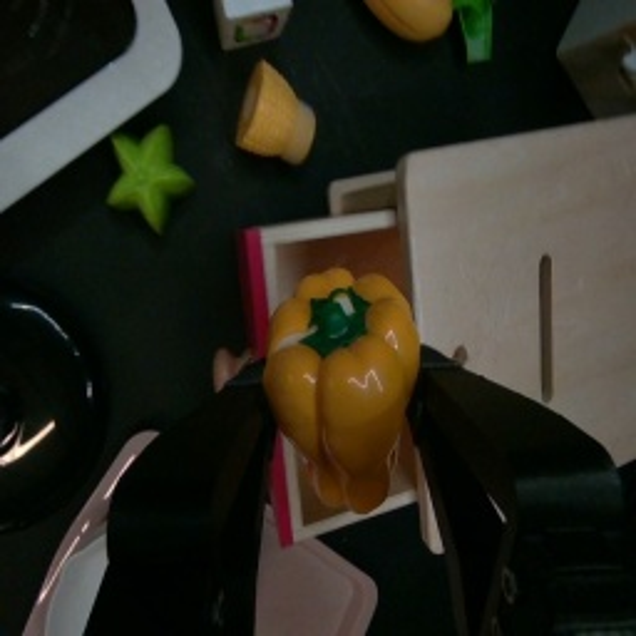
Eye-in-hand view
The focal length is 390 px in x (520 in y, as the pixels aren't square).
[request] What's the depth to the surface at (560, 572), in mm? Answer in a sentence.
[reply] The surface at (560, 572) has a depth from the camera of 67 millimetres.
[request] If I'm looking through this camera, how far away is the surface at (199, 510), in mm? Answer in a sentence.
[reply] From the viewpoint of this photo, the surface at (199, 510) is 70 millimetres away.
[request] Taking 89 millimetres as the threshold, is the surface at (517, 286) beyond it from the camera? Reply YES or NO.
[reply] YES.
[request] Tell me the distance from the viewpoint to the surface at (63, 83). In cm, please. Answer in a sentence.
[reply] Measured from the camera, the surface at (63, 83) is 19.4 centimetres away.
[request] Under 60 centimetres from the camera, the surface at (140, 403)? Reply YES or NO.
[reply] YES.
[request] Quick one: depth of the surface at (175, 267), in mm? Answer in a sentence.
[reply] The depth of the surface at (175, 267) is 252 millimetres.
